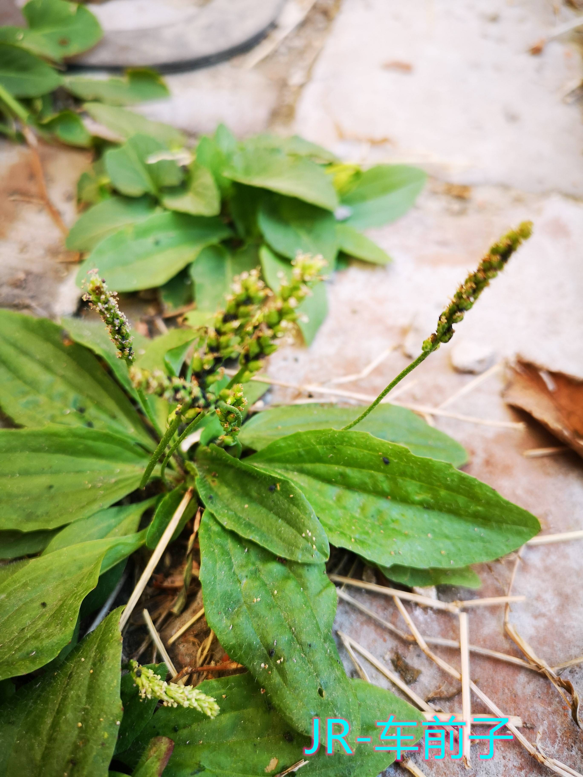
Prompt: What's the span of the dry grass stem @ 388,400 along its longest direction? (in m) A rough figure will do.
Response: 0.12 metres

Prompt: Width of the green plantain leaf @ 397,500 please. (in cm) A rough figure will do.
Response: 3 centimetres

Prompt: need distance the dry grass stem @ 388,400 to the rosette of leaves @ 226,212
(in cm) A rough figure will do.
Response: 11 centimetres

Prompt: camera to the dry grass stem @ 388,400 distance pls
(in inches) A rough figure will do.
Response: 9 inches

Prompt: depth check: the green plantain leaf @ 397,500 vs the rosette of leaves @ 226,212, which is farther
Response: The rosette of leaves

